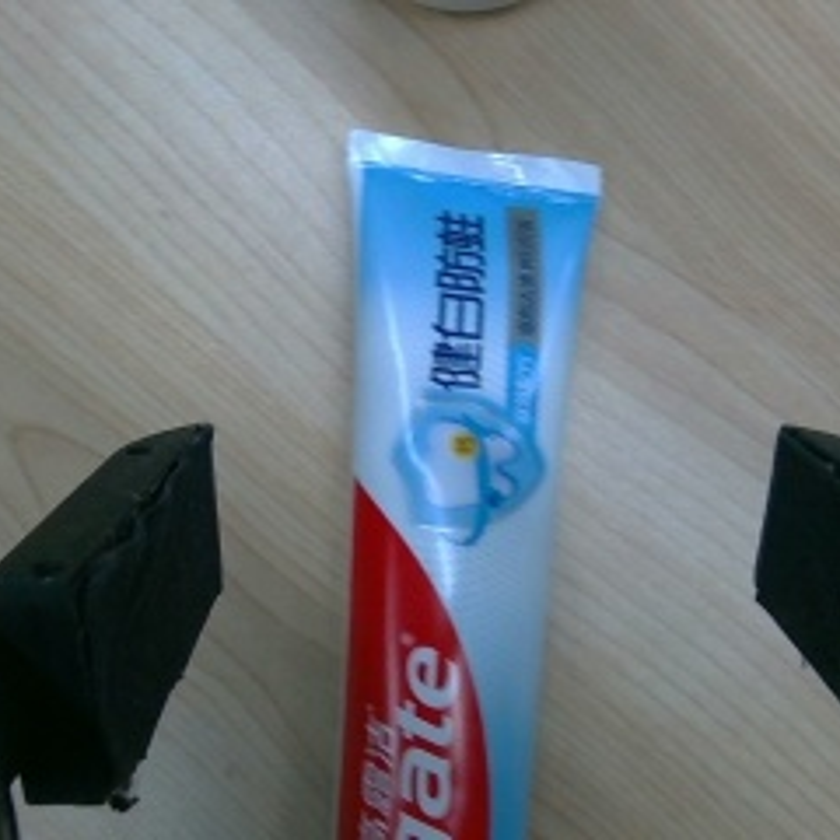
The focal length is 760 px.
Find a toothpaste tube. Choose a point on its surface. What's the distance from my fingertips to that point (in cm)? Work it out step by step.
Where the fingertips would meet: at (482, 463), depth ≈ 11.2 cm
Toothpaste tube: at (470, 218), depth ≈ 16.6 cm
Ahead = object depth - fingertip depth = 16.6 - 11.2 = 5.4 cm
Right of the fingertips ≈ 0.2 cm
Down from the fingertips ≈ -5.0 cm
Distance = √(ahead² + right² + down²) = √(5.4² + 0.2² + (-5.0)²) = 7.4 cm
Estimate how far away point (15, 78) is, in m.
0.175
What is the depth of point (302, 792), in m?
0.169
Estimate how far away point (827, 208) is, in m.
0.184
